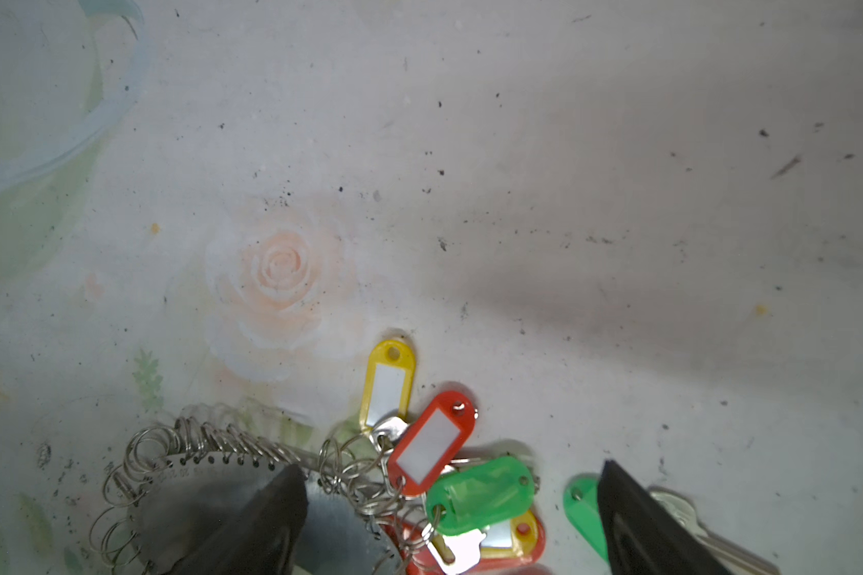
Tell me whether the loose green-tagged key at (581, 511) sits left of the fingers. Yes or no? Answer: no
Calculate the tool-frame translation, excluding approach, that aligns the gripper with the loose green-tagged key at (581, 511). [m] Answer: Move the gripper 0.057 metres to the right and 0.059 metres down.
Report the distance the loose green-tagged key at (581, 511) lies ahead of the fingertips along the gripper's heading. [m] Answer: The loose green-tagged key at (581, 511): 0.028 metres.
